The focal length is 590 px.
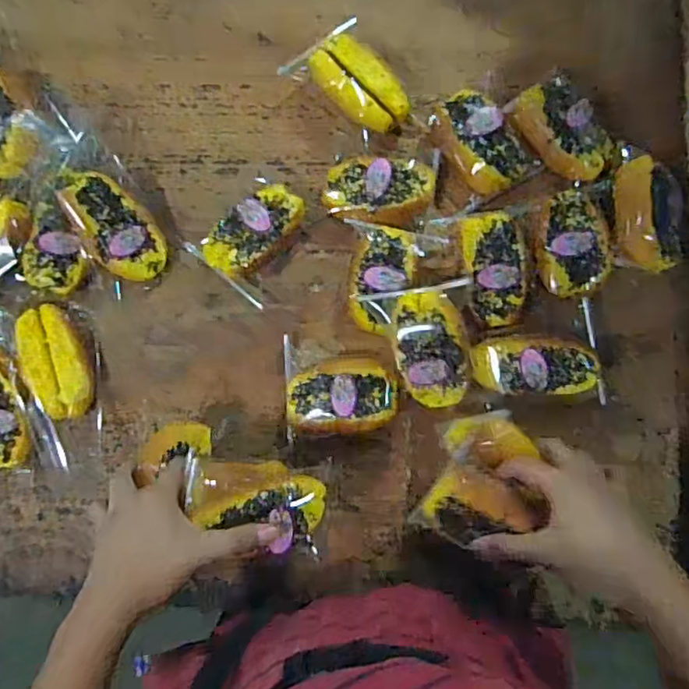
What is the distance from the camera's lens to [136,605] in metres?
0.443

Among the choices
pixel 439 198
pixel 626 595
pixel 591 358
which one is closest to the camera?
pixel 626 595

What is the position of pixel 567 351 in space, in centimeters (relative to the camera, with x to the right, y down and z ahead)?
(22.2, 0.7, 58.4)

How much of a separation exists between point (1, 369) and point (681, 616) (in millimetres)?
646

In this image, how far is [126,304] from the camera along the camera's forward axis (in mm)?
650

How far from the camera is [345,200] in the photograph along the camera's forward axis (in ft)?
2.025

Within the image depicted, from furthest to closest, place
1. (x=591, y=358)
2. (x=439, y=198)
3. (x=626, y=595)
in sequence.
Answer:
(x=439, y=198), (x=591, y=358), (x=626, y=595)

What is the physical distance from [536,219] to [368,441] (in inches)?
11.32

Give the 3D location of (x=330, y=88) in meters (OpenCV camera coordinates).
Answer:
(-0.014, -0.267, 0.613)

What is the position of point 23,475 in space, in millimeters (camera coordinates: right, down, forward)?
(-343, 140, 628)

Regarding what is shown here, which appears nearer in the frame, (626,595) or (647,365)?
(626,595)

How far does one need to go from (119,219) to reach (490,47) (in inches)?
18.16

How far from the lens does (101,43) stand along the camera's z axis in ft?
2.196

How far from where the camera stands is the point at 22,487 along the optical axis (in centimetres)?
63.2

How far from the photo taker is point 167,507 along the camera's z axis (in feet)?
1.589

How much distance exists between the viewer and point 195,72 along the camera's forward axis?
2.204 ft

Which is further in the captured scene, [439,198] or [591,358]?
[439,198]

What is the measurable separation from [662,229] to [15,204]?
0.657 m

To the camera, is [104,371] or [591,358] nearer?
[591,358]

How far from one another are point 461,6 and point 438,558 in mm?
637

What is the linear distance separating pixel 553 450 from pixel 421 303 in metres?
0.174

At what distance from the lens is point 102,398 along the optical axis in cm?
63.7

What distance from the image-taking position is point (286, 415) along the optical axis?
2.007ft
